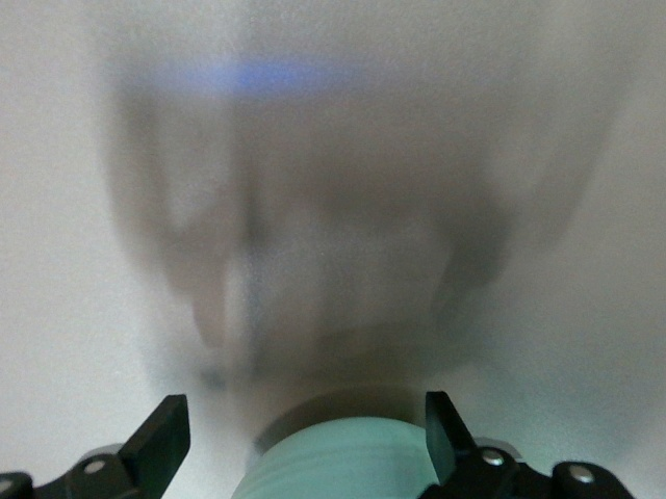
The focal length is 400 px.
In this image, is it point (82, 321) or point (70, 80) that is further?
point (82, 321)

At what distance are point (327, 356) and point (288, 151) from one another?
0.304 ft

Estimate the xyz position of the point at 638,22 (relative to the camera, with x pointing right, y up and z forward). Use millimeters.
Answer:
(89, 67, 117)

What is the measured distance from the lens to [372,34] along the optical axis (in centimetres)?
11.5

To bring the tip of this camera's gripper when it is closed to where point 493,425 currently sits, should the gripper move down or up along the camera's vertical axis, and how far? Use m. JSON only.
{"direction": "down", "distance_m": 0.032}

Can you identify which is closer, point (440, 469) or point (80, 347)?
point (440, 469)

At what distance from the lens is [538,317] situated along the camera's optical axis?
174mm

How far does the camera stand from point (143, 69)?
0.116 metres

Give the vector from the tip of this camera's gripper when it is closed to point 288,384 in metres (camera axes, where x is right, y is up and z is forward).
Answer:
(-0.011, -0.002, 0.022)

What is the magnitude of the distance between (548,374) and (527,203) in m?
0.097

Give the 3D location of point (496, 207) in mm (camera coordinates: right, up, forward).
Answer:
(58, 16, 146)

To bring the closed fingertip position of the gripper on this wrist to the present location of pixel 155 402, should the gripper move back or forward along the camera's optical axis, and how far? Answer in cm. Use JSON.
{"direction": "forward", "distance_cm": 2.3}

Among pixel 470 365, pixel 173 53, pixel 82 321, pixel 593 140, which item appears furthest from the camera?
pixel 470 365

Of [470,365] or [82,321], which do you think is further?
[470,365]

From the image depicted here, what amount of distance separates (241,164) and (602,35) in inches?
4.57

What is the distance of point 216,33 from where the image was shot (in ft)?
0.368

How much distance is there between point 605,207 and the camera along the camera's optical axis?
0.148 metres

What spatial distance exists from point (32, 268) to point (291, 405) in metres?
0.122

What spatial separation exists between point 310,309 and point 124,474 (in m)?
0.084

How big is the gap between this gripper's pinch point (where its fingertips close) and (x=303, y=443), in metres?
0.023

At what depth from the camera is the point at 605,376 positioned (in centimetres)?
19.6

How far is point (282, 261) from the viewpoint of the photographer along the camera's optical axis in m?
0.152

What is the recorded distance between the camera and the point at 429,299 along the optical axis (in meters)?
0.166

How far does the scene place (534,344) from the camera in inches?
7.17

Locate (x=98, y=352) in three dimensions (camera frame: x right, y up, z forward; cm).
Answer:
(-10.1, -4.3, 17.0)

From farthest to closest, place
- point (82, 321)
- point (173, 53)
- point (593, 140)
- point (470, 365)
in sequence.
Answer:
point (470, 365) > point (82, 321) > point (593, 140) > point (173, 53)
